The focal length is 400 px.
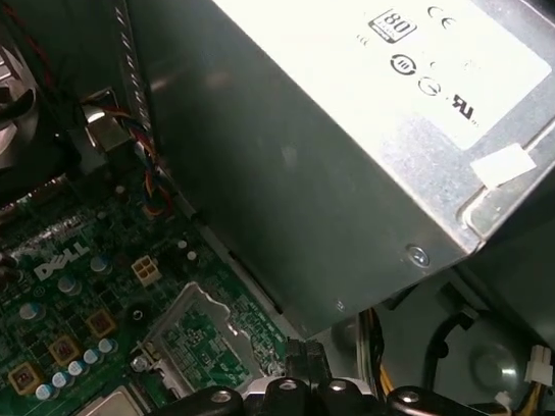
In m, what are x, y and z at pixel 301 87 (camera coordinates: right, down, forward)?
(0.005, -0.027, 0.090)

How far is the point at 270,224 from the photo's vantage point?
6.12 inches

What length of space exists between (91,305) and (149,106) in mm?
100

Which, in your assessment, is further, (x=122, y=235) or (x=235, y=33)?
(x=122, y=235)

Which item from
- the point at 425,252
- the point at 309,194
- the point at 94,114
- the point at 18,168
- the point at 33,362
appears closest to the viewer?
the point at 425,252

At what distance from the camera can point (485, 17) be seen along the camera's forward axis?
0.11 metres

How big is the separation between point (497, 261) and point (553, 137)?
13.3 cm

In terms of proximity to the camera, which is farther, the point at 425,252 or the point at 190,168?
the point at 190,168

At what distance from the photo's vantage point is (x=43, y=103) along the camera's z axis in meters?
0.14

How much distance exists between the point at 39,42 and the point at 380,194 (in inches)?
5.67

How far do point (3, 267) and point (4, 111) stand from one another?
8.7 cm

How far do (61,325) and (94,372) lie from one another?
27 millimetres

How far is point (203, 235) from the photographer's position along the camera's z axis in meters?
0.23

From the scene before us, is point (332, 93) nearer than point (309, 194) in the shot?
Yes

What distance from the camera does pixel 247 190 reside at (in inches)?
6.04

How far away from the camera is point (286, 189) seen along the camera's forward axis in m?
0.13

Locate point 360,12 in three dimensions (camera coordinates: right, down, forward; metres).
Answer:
(0.021, -0.050, 0.102)

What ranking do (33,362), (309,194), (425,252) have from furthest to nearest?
(33,362), (309,194), (425,252)

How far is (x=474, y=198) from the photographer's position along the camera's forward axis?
8.4 centimetres

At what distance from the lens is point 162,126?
0.19 metres

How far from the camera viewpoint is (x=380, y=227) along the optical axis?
0.319 ft

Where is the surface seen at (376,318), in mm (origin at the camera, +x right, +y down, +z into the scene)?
(49, 54, 198)

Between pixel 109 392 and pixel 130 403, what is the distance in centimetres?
1.2
